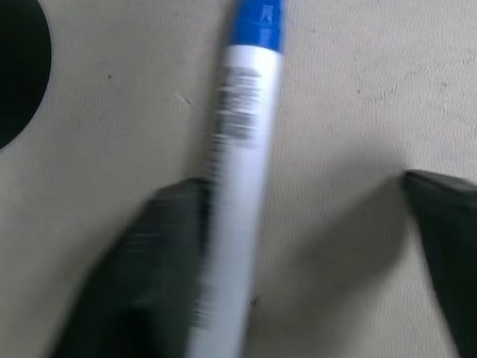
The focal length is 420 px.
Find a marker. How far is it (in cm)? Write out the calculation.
Pixel: (252, 67)
Edges: (214, 141), (268, 148)
Size in the image = √((268 − 214)² + (148 − 141)²) = 54 px
Real size ≈ 1.3 cm
Depth = focal length × real size ÷ size in the image = 420 × 1.3 ÷ 54 = 10.1 cm
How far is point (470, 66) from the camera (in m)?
0.107
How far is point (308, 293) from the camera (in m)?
0.105
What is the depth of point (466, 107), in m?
0.107
